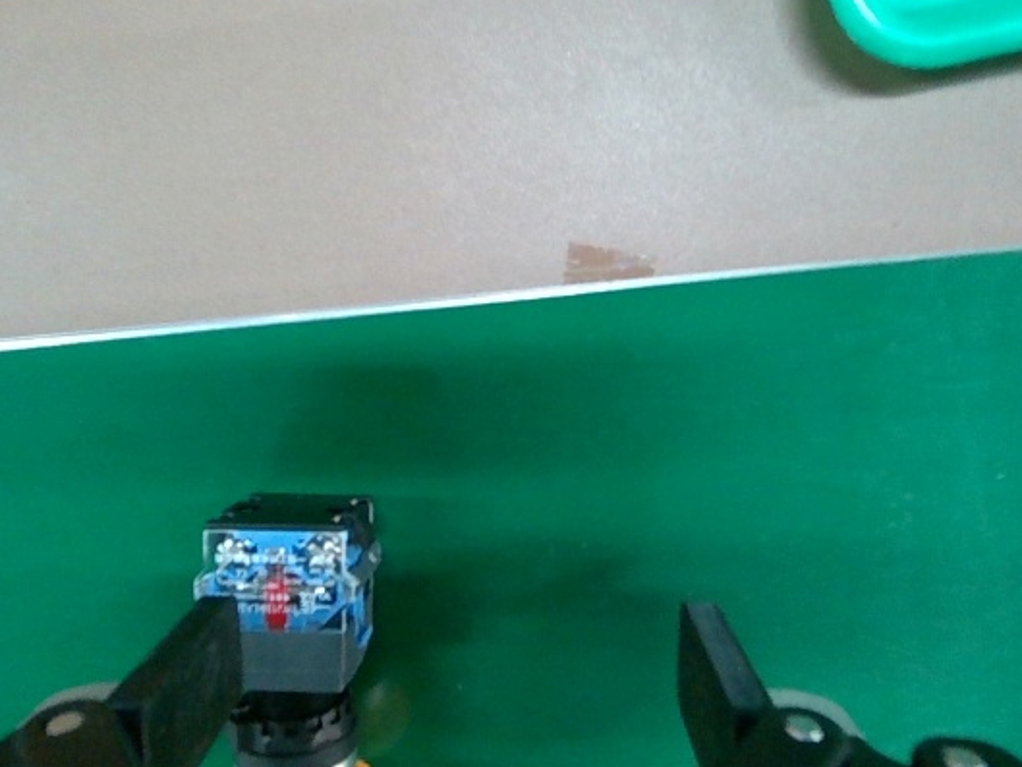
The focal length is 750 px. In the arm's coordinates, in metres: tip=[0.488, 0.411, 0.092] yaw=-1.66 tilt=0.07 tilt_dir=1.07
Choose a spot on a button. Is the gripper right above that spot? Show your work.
Button: pixel (290, 607)
Spot straight below the gripper: (478, 571)
Error right in the picture: about -0.036 m
Error up in the picture: about 0.006 m (measured in the arm's xy plane; from this camera angle, the point appears below the landing spot)
Picture right, in the arm's axes = (cos(yaw), sin(yaw)) = (cos(-1.66), sin(-1.66)) = (-0.089, -0.996)
Picture up, in the arm's axes = (-sin(yaw), cos(yaw)) = (0.996, -0.089)
Move = error right * picture right + error up * picture up = -0.036 * (-0.089, -0.996) + 0.006 * (0.996, -0.089) = (0.009, 0.035) m
Goal = tip + move = (0.488, 0.411) + (0.009, 0.035) = (0.497, 0.446) m
Distance to move = sqrt(0.009^2 + 0.035^2) = 0.036 m
Lined up (within 0.02 m)? 0.036 >= 0.02, so no
